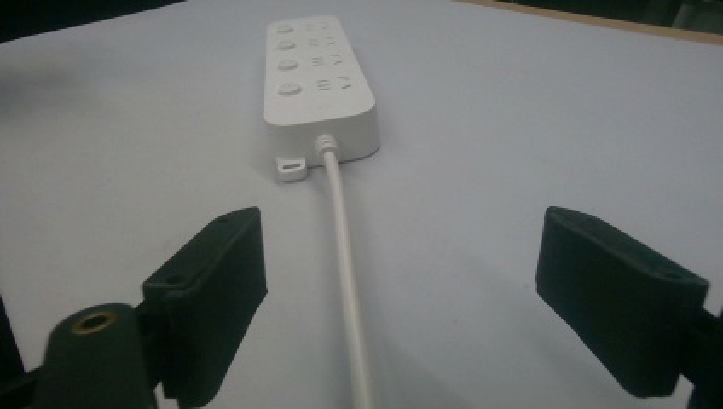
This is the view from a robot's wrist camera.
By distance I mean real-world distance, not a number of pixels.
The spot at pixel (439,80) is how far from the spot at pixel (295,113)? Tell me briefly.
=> Around 14.7 centimetres, point to point.
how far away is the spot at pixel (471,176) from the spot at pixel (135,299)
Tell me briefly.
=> The distance is about 18.0 centimetres.
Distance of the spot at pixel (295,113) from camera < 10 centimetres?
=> no
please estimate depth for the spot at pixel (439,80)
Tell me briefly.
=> 30.6 centimetres or so.
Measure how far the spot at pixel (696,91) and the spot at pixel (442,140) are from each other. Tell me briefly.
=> Somewhere around 19.6 centimetres.
